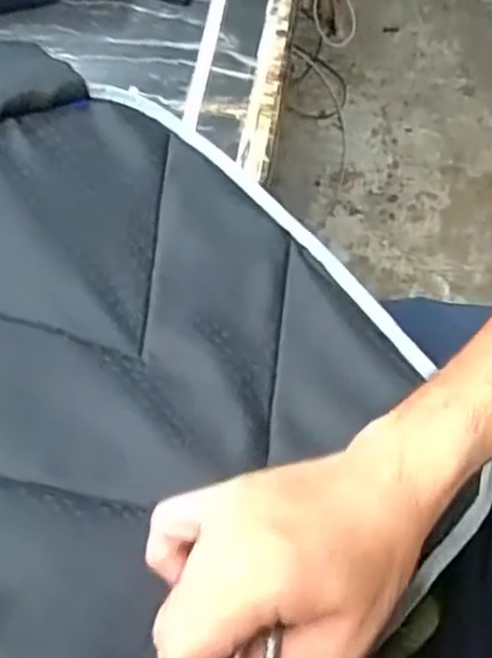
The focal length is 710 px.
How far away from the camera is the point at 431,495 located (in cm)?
33.1

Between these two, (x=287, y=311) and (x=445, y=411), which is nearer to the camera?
(x=445, y=411)

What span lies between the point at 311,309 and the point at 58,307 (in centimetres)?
16.7

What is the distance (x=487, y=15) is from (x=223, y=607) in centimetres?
161.6

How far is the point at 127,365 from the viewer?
458 mm

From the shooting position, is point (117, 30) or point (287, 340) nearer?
point (287, 340)

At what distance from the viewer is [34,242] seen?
49.1 centimetres

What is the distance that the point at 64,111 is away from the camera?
0.541 meters

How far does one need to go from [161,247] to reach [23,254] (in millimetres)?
91

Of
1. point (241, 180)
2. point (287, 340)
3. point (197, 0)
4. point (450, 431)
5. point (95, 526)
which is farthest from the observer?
point (197, 0)

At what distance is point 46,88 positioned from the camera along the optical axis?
21.19 inches

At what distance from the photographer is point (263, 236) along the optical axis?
50.4 centimetres

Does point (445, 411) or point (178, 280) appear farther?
point (178, 280)

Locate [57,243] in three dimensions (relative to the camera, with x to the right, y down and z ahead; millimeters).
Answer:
(-128, -60, 493)

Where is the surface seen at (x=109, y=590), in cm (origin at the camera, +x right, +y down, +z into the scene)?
(-6.8, 13.1, 37.9)

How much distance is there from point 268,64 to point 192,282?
0.256 m

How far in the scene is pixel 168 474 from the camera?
0.424m

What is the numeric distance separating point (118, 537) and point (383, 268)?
41.09 inches

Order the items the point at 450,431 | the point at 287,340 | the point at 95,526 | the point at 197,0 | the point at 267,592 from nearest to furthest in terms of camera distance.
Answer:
the point at 267,592
the point at 450,431
the point at 95,526
the point at 287,340
the point at 197,0

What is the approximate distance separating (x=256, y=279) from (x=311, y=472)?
0.173 metres

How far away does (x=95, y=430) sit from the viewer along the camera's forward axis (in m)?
0.435

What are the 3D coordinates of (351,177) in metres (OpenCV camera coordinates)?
(0.225, -0.322, 1.462)

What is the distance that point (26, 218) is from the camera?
497 mm
